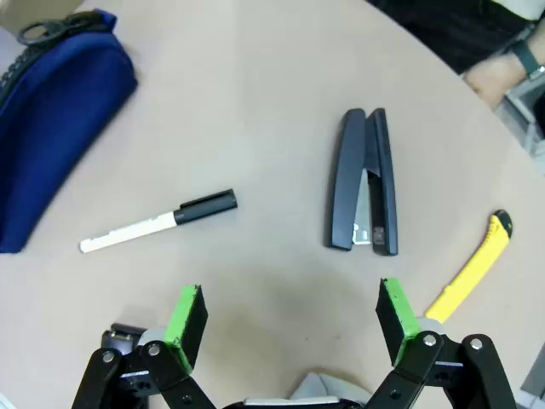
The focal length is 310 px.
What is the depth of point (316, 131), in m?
0.26
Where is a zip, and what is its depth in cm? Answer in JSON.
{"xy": [57, 30], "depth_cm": 15.7}
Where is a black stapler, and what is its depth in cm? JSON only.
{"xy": [364, 219], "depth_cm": 24.0}
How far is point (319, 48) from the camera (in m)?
0.27
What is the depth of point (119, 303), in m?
0.23
